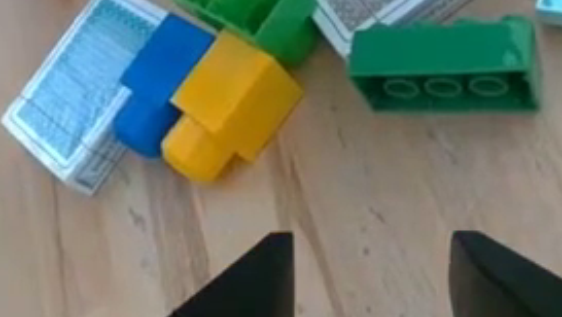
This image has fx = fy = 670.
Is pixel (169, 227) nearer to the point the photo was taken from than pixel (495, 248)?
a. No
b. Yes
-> a. No
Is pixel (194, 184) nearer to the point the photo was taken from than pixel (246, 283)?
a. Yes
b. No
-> b. No
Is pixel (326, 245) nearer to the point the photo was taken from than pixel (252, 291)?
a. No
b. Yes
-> a. No
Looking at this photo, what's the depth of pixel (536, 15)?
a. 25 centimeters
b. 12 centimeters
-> a. 25 centimeters
